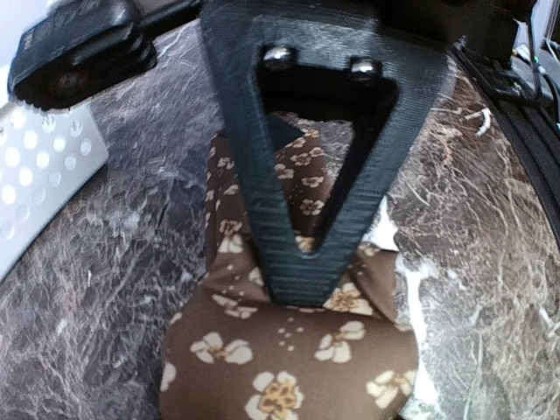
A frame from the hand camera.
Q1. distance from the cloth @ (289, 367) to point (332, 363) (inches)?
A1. That's roughly 0.4 inches.

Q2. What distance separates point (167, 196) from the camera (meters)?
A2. That's 0.166 meters.

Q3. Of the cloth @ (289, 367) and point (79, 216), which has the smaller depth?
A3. The cloth @ (289, 367), by the look of it.

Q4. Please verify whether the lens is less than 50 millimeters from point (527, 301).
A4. no

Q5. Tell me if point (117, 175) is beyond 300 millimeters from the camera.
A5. no

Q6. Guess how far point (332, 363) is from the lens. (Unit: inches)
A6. About 2.4 inches.

